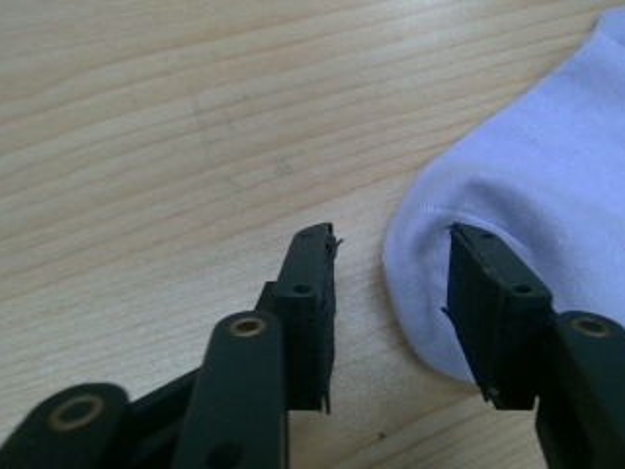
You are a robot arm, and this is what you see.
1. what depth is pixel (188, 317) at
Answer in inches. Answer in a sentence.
Pixel (188, 317) is at a depth of 4.6 inches.
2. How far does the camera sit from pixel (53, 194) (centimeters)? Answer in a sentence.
Looking through the camera, pixel (53, 194) is about 13.1 centimeters away.
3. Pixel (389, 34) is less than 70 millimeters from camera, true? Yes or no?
No.
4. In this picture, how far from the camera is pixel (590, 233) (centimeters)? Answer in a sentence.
The distance between the lens and pixel (590, 233) is 10.1 centimeters.
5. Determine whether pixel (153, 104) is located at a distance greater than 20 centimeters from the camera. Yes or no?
No.
